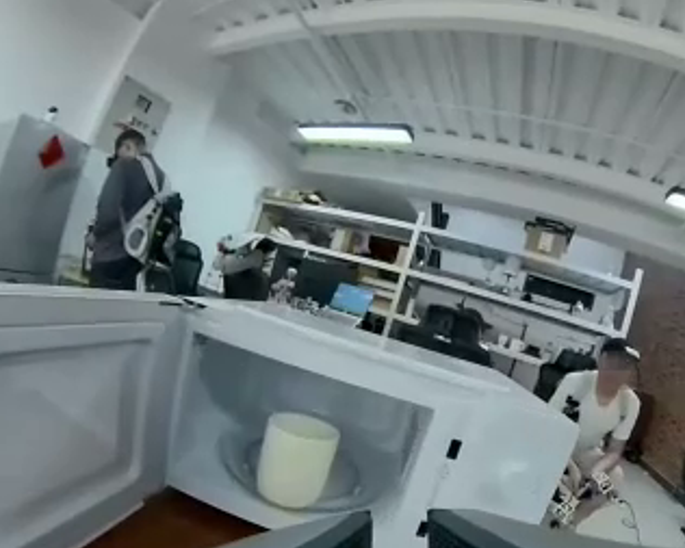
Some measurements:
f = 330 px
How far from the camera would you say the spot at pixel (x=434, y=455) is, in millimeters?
280 millimeters
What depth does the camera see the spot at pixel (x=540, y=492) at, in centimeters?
22.4 centimeters
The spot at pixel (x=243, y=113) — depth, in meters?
3.459 meters
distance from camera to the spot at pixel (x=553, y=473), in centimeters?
22.5 centimeters
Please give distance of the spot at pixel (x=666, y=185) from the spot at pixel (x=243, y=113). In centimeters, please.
418.2 centimeters
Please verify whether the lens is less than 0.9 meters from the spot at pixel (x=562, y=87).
no
